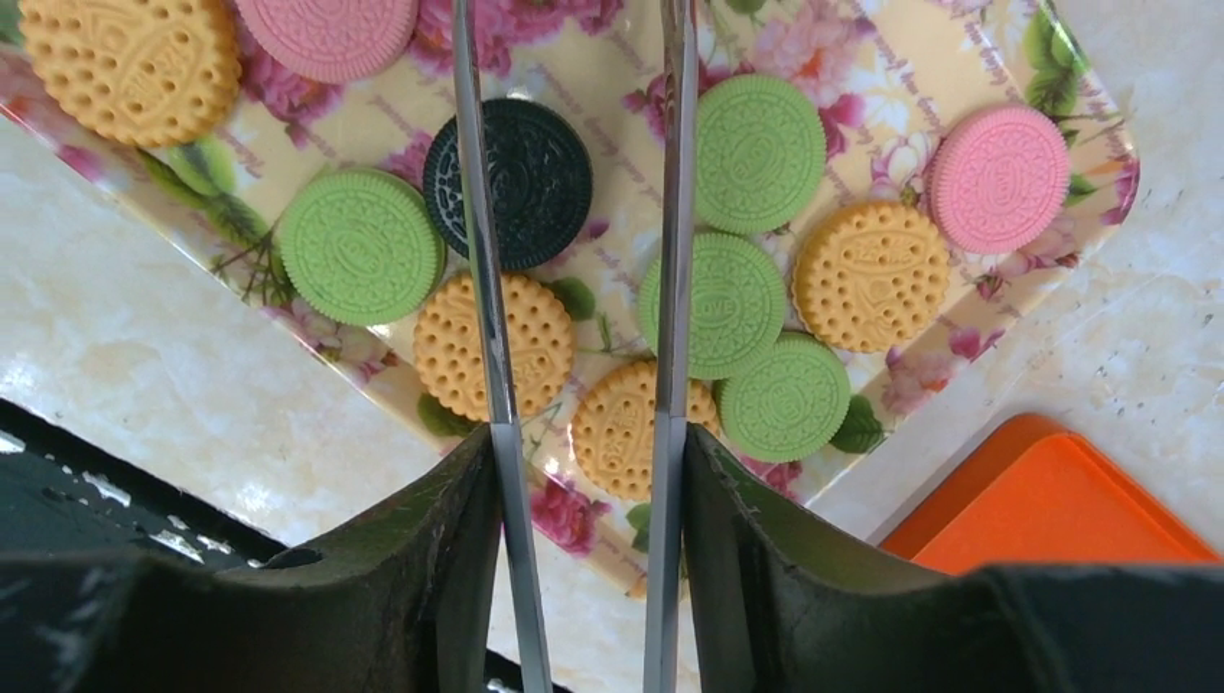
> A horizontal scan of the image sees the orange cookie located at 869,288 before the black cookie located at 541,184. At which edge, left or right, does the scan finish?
left
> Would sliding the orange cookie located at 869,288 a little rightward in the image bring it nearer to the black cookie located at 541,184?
no
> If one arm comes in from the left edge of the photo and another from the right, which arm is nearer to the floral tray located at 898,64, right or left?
right
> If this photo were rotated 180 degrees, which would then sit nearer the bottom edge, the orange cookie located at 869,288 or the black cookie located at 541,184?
the black cookie
